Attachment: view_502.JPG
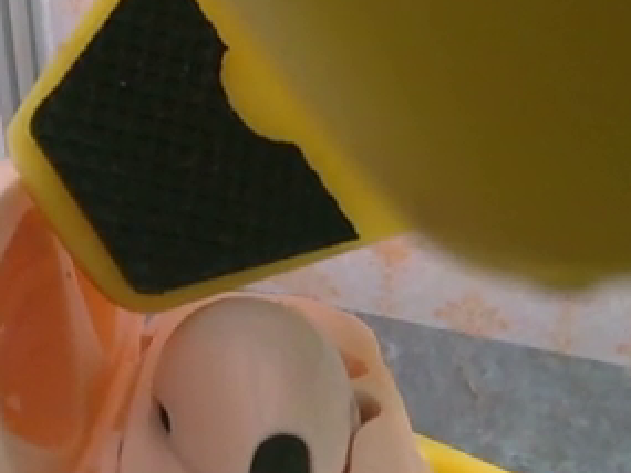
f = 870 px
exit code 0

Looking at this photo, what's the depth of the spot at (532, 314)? 71.8 cm
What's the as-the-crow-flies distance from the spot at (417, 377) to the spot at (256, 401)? 57.8 cm
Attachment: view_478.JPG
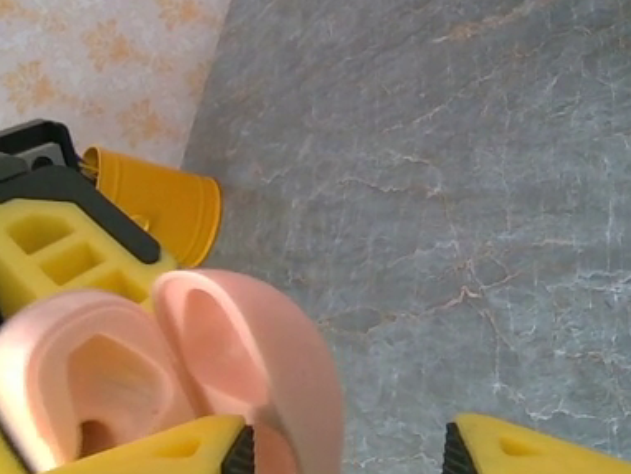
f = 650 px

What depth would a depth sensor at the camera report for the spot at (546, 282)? 30.8 cm
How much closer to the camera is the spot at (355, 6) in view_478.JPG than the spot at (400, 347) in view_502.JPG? 15.9 cm
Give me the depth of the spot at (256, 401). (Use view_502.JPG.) 5.8 cm
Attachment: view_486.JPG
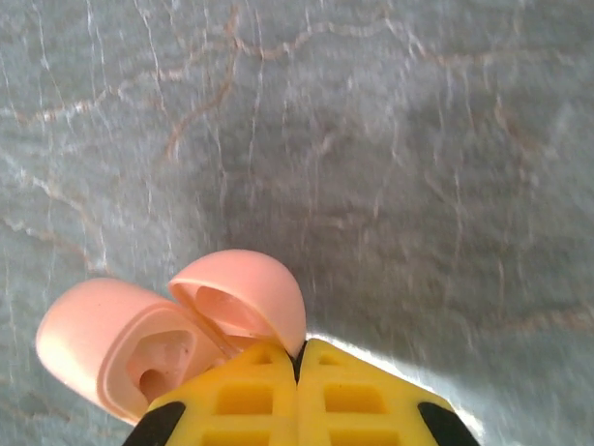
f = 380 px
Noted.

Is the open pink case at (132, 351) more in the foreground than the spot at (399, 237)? yes
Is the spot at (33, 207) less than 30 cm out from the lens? yes
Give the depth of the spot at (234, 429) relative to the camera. 5.8 cm
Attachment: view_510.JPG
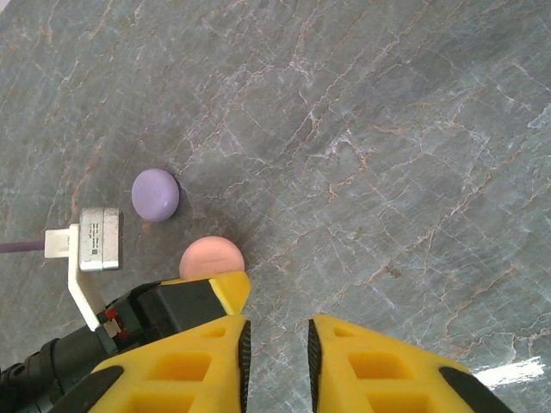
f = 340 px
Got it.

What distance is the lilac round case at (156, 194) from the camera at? 30.0 cm
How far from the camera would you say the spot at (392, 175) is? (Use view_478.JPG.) 41.7 cm
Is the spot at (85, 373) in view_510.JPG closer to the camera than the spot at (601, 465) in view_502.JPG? yes
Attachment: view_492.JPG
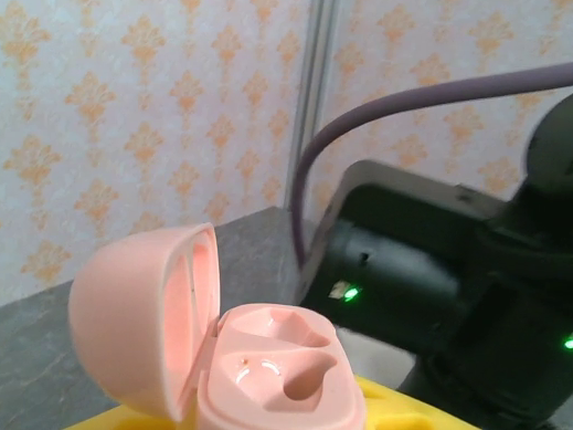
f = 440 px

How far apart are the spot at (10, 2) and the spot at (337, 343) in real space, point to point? 46.9 cm
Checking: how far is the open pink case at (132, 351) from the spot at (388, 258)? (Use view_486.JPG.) 5.9 cm
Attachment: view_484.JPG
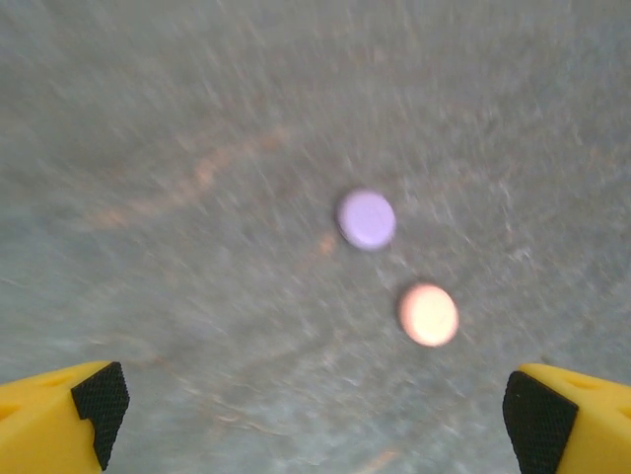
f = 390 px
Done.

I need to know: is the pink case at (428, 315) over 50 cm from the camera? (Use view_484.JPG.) no
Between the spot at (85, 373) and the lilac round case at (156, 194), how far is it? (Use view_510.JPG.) 15.0 cm
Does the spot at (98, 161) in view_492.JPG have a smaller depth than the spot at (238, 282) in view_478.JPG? no
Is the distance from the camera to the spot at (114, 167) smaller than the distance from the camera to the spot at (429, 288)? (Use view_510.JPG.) no
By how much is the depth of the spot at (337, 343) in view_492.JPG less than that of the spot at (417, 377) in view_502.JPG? 55.5 cm
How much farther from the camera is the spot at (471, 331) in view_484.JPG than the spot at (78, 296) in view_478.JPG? 24.6 cm
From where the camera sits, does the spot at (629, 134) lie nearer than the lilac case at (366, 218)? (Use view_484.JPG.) no
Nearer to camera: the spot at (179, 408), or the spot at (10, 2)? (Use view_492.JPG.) the spot at (179, 408)
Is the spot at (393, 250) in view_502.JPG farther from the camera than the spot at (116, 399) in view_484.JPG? yes
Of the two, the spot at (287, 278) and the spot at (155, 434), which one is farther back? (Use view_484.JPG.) the spot at (287, 278)
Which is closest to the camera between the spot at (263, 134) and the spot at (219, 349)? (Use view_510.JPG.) the spot at (219, 349)
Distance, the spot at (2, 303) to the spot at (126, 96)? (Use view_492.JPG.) 27.9 cm
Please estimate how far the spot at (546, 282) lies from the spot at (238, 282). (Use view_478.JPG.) 24.5 cm
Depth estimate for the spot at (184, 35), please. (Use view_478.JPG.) 75.9 cm
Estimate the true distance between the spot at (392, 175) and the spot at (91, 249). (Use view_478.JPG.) 30.4 cm
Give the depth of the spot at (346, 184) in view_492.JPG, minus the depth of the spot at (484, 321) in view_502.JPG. -55.8 cm
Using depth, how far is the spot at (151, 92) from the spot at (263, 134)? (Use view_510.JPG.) 13.1 cm
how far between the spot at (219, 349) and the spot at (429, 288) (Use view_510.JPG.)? 19.7 cm
